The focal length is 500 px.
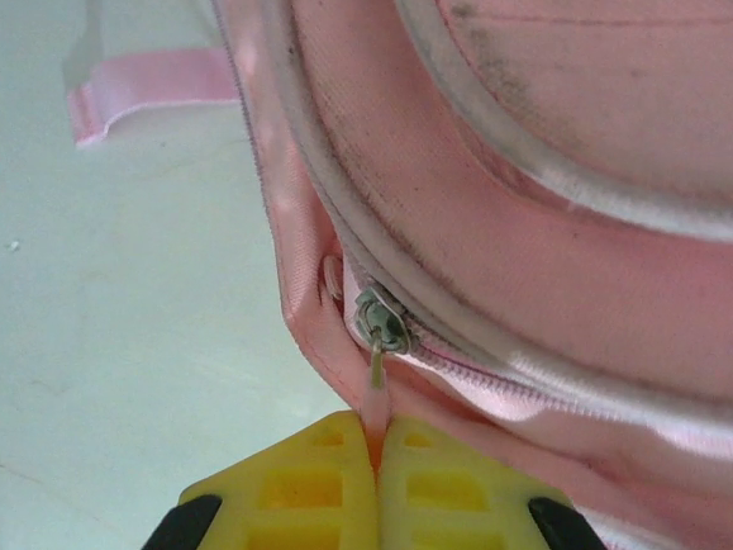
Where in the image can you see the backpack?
(574, 213)

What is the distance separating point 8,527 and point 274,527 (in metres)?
0.279

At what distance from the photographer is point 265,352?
218mm

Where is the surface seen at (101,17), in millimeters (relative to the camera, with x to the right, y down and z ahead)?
(-120, -117, 220)

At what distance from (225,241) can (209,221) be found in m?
0.012

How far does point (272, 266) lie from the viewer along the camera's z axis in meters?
0.213

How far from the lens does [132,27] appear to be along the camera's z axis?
0.713 feet

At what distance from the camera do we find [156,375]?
9.08 inches

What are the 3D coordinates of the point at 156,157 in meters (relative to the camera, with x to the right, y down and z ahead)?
(-0.094, -0.053, 0.221)

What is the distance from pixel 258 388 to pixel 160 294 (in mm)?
63

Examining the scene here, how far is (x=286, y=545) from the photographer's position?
0.062 metres

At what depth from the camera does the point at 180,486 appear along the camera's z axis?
0.234 meters

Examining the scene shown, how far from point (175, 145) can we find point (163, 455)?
0.143 metres

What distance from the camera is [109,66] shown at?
219 millimetres

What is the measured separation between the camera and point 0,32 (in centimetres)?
23.2
